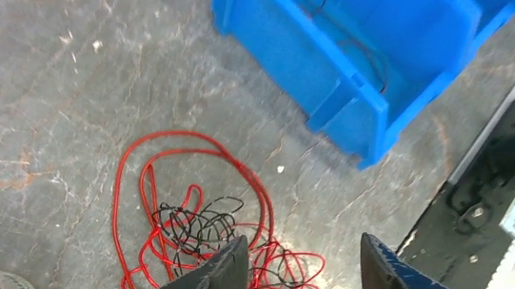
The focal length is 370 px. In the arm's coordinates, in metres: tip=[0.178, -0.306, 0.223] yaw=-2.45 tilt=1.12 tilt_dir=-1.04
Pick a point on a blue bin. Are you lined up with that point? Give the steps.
Blue bin: pixel (365, 52)
Where the gripper would land if lowered straight down: (236, 266)
Error right in the image ~ 0.135 m
Error up in the image ~ 0.240 m
Image right, in the arm's axes = (cos(yaw), sin(yaw)) = (cos(-2.45), sin(-2.45)) = (-0.770, -0.638)
Image up, in the arm's axes = (-sin(yaw), cos(yaw)) = (0.638, -0.770)
Move = error right * image right + error up * image up = 0.135 * (-0.770, -0.638) + 0.240 * (0.638, -0.770) = (0.049, -0.271) m
Target = tip + move = (0.178, -0.306) + (0.049, -0.271) = (0.227, -0.577) m
Distance to move = sqrt(0.049**2 + (-0.271)**2) = 0.275 m
Lined up (within 0.02 m)? 0.275 >= 0.02, so no
